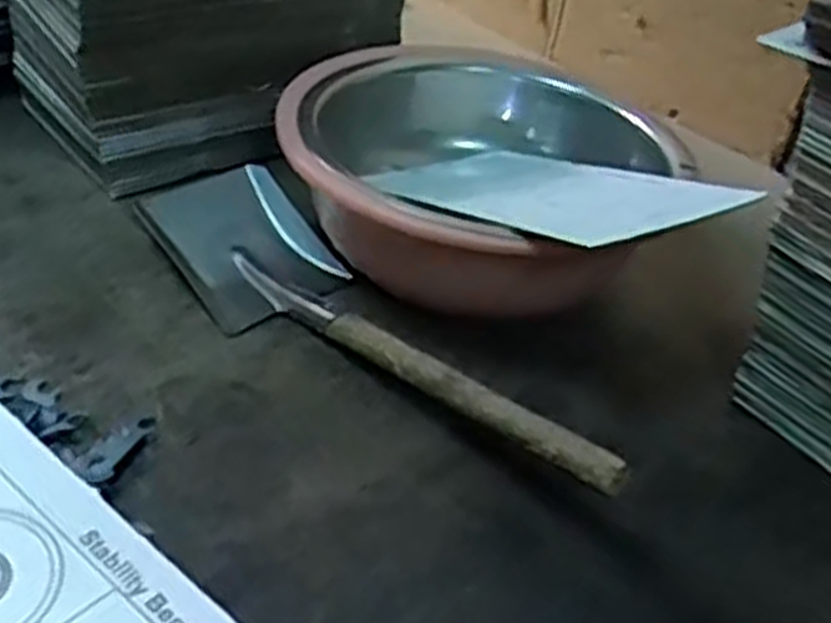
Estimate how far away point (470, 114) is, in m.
0.85
